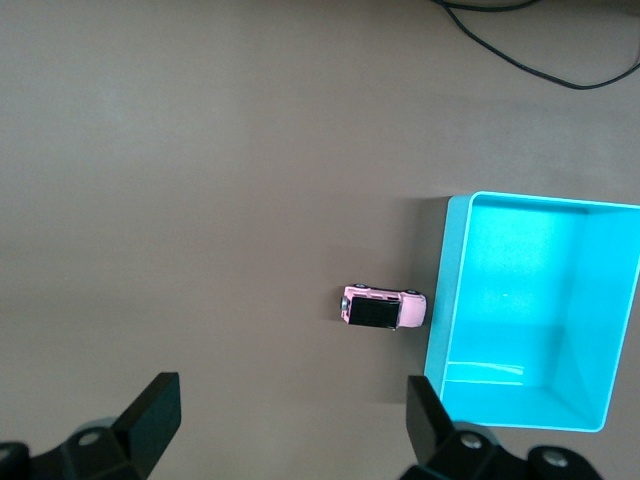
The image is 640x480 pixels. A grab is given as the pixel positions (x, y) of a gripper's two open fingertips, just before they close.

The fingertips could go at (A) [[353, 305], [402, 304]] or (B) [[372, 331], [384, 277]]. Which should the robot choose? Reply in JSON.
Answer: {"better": "B", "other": "too_narrow"}

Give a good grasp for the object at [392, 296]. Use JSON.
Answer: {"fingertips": [[374, 331], [386, 278]]}

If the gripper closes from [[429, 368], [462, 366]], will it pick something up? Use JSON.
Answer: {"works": false, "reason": "off_balance"}

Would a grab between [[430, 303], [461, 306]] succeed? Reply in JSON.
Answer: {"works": true}

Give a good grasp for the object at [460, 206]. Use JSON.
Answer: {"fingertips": [[431, 285], [463, 303]]}

